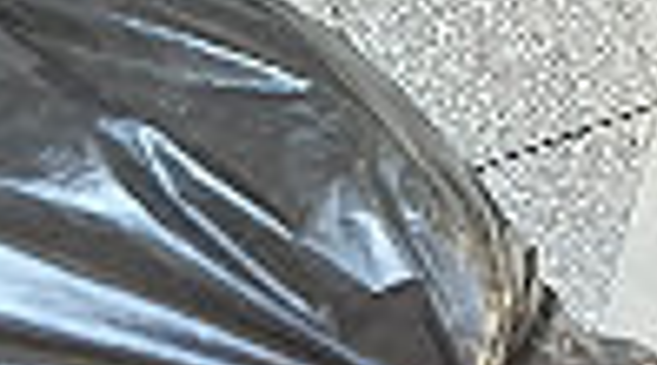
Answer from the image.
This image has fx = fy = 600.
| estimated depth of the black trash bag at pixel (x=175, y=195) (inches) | 5.3 |
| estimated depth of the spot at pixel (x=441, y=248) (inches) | 5.1 |
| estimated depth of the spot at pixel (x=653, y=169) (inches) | 43.3 |
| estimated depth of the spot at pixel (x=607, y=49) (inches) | 43.8 |
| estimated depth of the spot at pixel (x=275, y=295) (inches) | 4.8 |
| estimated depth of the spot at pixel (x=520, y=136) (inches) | 40.4 |
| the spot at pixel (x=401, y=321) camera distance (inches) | 4.8 |
